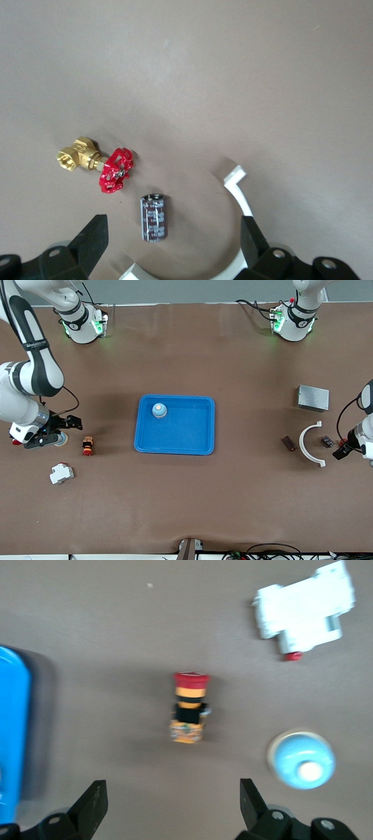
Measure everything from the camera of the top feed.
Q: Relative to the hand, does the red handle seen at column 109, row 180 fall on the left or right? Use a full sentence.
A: With the gripper as reference, the red handle seen at column 109, row 180 sits to the left.
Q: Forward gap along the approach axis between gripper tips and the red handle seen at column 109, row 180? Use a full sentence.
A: Counting only the direction the gripper points, the red handle seen at column 109, row 180 is ahead of the jaw tips by 64mm.
